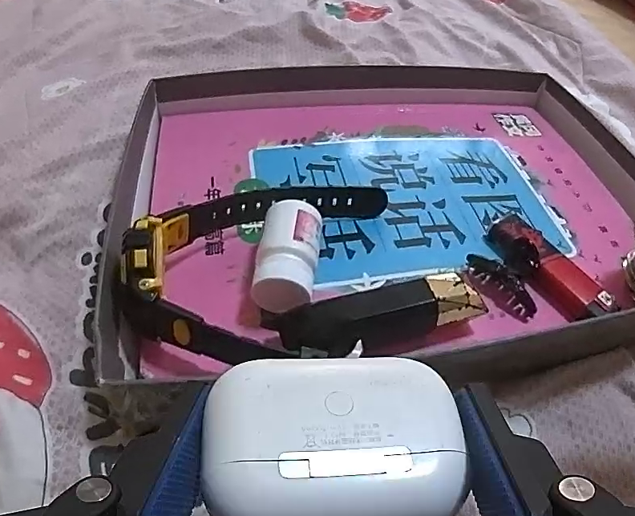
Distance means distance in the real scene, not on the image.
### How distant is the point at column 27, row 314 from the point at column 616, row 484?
~27.6 cm.

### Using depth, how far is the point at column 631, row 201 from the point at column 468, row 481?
~25.9 cm.

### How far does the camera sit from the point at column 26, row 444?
~15.6 cm.

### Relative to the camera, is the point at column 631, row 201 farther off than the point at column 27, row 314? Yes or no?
Yes.

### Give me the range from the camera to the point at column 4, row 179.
~26.0 cm.

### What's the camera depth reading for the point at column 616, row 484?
~16.9 cm.

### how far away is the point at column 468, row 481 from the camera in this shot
~9.5 cm.

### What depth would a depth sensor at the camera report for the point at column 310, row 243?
~21.1 cm.

